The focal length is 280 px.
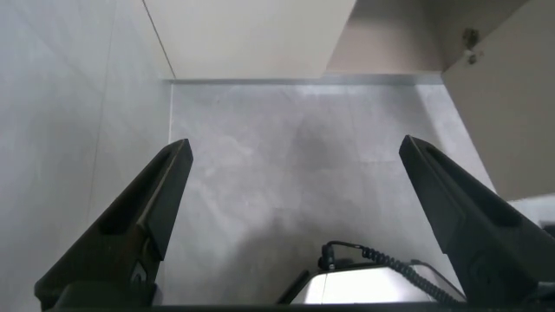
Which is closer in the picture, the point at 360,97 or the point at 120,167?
the point at 120,167

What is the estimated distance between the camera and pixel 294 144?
0.792 metres

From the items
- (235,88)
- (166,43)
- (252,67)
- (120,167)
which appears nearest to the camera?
(120,167)

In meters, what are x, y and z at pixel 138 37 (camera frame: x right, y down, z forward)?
(-0.267, -0.233, 0.543)

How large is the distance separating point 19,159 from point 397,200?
0.783 meters

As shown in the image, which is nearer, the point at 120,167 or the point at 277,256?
the point at 120,167

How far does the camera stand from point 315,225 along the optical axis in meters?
0.741

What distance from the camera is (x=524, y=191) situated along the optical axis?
0.617 meters

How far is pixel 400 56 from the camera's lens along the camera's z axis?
75.3 cm

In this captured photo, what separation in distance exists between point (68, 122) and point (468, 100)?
81.7 cm

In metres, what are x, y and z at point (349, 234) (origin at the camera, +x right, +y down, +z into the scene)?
(0.186, 0.196, 0.748)

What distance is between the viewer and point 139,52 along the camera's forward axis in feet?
1.823

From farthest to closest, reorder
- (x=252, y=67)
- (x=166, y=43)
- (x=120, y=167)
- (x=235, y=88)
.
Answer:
(x=235, y=88) > (x=252, y=67) > (x=166, y=43) > (x=120, y=167)

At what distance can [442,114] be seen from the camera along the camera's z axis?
2.844ft

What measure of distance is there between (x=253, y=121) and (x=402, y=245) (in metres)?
0.525

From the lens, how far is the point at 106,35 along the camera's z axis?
0.434m

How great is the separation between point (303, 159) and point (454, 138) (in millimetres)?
468

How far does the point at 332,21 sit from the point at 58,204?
0.530 m

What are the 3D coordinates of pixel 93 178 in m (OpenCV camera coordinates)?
(-0.261, 0.026, 0.400)

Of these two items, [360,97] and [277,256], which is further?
[360,97]

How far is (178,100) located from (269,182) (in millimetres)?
333

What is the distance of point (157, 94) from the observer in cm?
66.8

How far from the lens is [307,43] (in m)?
0.612
